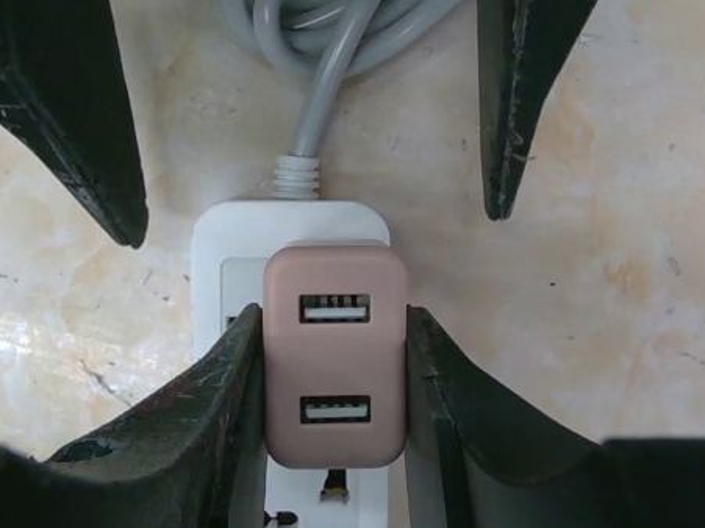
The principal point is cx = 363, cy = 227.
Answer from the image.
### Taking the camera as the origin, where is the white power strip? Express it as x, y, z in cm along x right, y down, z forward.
-2.8, 0.1, 16.1

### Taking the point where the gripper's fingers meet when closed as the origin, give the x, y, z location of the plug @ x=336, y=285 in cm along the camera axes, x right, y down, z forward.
-0.1, -1.0, -3.0

